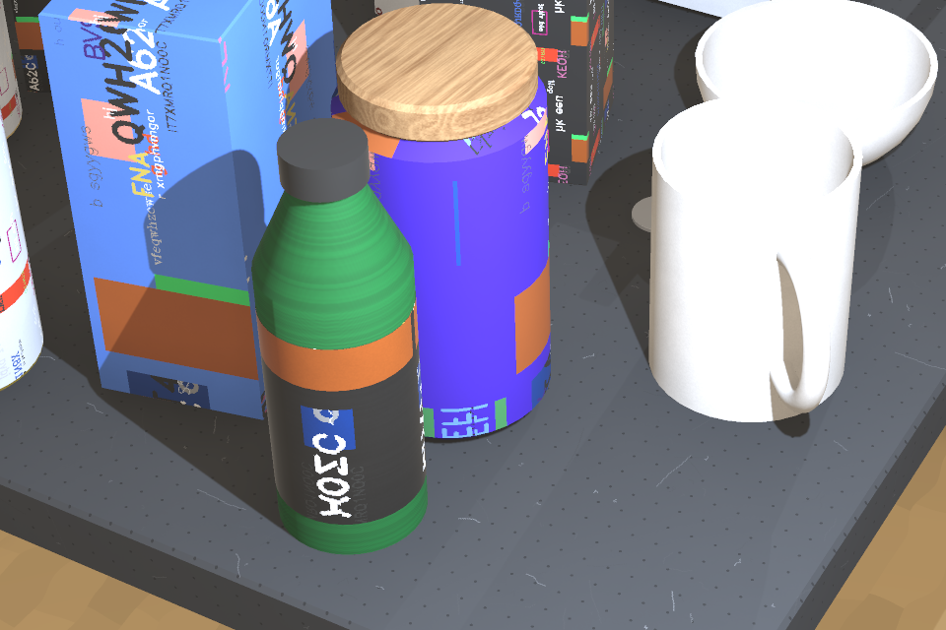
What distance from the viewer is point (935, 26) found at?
1116 mm

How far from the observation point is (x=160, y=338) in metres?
0.898

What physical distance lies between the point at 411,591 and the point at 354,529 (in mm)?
31

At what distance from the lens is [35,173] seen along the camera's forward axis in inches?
41.08

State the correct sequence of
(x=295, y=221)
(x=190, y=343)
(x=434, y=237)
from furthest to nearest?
(x=190, y=343) → (x=434, y=237) → (x=295, y=221)

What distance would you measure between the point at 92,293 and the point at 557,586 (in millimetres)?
212

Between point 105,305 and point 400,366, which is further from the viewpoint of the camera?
point 105,305

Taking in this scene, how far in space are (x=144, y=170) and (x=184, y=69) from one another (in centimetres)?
5.2

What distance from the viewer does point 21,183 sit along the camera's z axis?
1.038 metres

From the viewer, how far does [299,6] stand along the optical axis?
866 millimetres

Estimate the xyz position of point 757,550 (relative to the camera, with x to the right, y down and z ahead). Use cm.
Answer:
(10.2, 8.5, 84.4)

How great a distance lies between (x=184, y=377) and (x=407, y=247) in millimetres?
147

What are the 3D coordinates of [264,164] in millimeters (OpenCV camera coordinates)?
(-76, -55, 861)

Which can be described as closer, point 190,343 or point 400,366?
point 400,366

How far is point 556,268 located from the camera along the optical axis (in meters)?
0.978

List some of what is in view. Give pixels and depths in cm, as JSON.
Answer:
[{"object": "bottle", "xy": [339, 348], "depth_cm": 78.9}, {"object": "mug", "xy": [752, 261], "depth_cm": 85.0}]

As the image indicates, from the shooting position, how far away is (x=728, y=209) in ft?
2.757

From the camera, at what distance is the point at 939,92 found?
3.516ft
